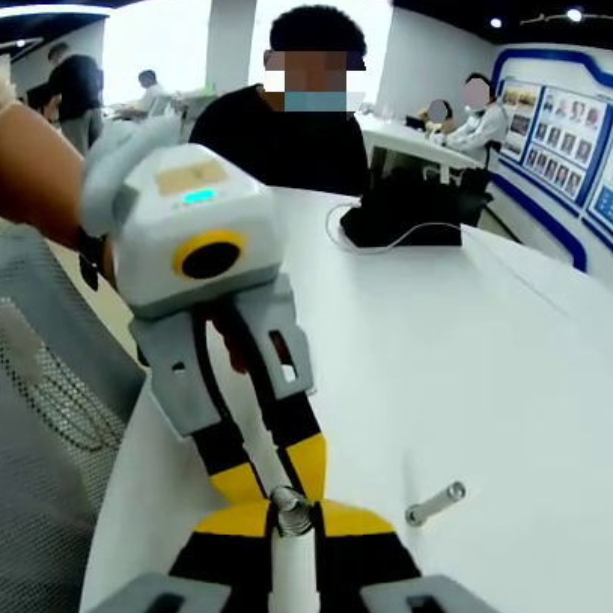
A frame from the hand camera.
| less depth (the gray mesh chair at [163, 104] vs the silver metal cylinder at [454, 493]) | silver metal cylinder |
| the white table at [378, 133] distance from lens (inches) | 61 |
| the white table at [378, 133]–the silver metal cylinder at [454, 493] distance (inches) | 80 |
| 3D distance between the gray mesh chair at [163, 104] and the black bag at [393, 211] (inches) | 154 |
